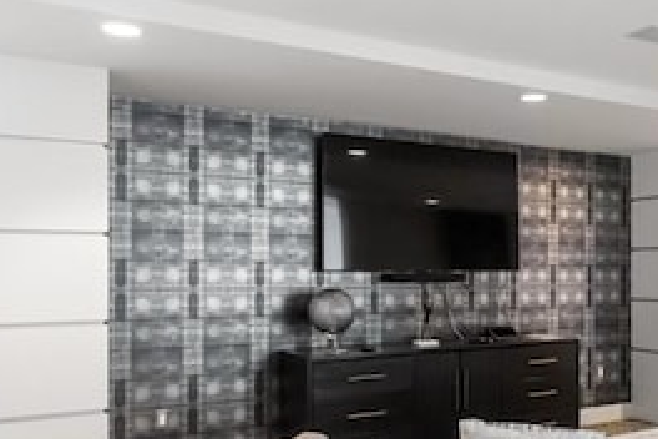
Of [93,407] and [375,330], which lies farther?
[375,330]

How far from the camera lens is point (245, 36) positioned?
3457 mm

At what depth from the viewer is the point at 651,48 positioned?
3647 mm

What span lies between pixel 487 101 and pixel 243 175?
1637 mm

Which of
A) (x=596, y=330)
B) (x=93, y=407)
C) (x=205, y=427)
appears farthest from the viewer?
(x=596, y=330)

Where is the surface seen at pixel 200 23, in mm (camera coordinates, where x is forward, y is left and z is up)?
(3372, 516, 824)

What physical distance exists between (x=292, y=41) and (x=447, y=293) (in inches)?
104

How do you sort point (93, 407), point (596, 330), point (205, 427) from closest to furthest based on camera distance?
1. point (93, 407)
2. point (205, 427)
3. point (596, 330)

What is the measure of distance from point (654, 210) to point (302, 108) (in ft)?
10.6

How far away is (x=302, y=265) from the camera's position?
507cm

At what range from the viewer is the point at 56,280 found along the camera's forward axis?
3.87m

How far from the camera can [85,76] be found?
3968mm

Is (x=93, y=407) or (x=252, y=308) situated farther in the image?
(x=252, y=308)

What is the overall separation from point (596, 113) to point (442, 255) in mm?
1477

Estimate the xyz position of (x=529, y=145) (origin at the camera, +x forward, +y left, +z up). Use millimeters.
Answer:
(5940, -1664, 600)

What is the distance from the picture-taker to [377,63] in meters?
3.77

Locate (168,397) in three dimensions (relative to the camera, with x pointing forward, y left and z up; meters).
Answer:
(4.67, 0.95, -1.10)

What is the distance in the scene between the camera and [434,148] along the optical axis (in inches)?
213

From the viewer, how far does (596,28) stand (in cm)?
341

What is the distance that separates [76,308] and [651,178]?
4.66 m

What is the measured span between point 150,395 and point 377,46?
98.0 inches

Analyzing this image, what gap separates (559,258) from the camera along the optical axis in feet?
19.8
